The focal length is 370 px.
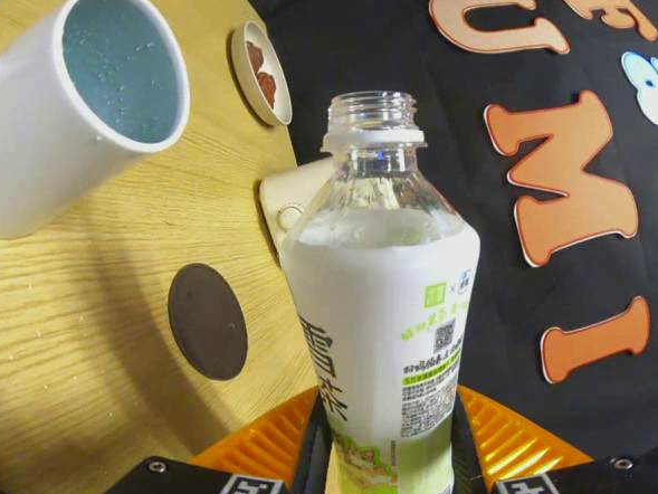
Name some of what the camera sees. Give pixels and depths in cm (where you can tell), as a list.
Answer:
- wooden tabletop (37,358)
- bottle (383,313): 8.5 cm

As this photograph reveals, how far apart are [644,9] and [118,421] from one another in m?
1.183

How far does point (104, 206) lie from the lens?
0.207 m

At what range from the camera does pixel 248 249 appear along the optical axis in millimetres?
363

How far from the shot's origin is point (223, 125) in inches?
15.53

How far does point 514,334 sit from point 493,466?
1.710 feet

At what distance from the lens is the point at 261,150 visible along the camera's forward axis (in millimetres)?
471

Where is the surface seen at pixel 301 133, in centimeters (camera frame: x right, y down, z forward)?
(-5.2, -21.5, 58.4)

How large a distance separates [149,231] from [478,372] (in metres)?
0.541

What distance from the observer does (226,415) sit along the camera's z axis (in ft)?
0.767

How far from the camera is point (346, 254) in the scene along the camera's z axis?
8.3 centimetres

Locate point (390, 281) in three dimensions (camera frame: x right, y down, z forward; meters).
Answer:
(0.014, 0.009, 0.081)

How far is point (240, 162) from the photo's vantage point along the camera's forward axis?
0.406 m

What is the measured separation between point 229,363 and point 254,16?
0.711 meters

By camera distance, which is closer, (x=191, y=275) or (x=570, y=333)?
(x=191, y=275)

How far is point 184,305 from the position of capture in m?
0.248

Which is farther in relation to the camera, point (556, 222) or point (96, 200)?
point (556, 222)

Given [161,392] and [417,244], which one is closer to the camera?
[417,244]
